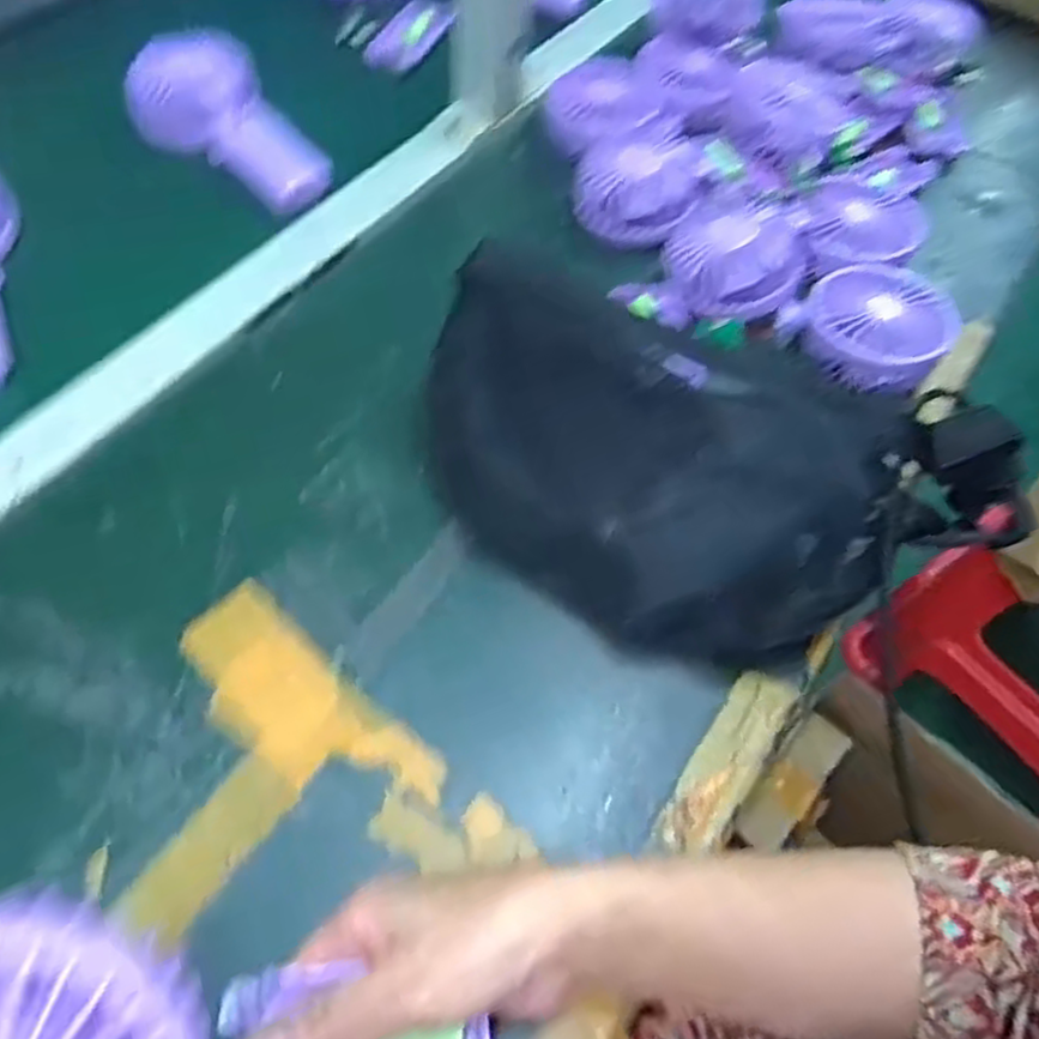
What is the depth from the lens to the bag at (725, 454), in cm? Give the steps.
Edge pixels: (439, 332), (1031, 531)
Actual size parallel to the image plane: about 33.4 cm
Size in pixels = sqrt((1031 - 439)^2 + (531 - 332)^2) = 625 px
Focal length: about 880 px
Distance from the camera = focal length * actual size / size in pixels = 880 * 33.4 / 625 = 47.0 cm
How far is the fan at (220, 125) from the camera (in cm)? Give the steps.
Edge pixels: (155, 37), (290, 216)
Actual size parallel to the image plane: about 16.4 cm
Size in pixels = sqrt((290 - 155)^2 + (216 - 37)^2) = 224 px
Distance from the camera = focal length * actual size / size in pixels = 880 * 16.4 / 224 = 64.4 cm
